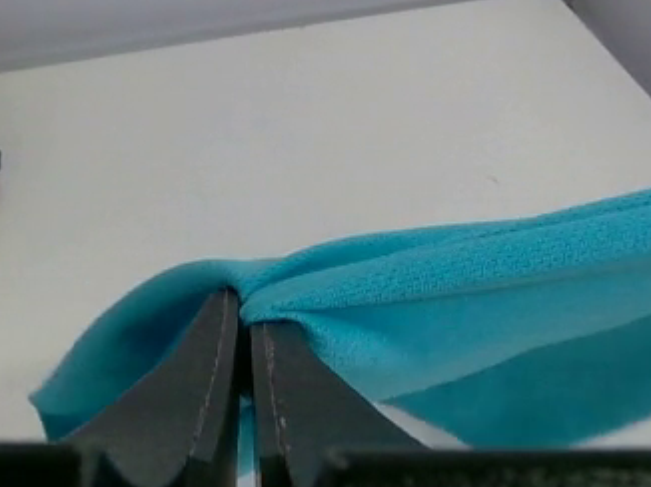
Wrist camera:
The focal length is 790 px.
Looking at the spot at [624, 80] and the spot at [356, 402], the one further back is the spot at [624, 80].
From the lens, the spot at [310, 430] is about 81mm away.
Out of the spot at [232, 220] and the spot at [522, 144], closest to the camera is the spot at [232, 220].
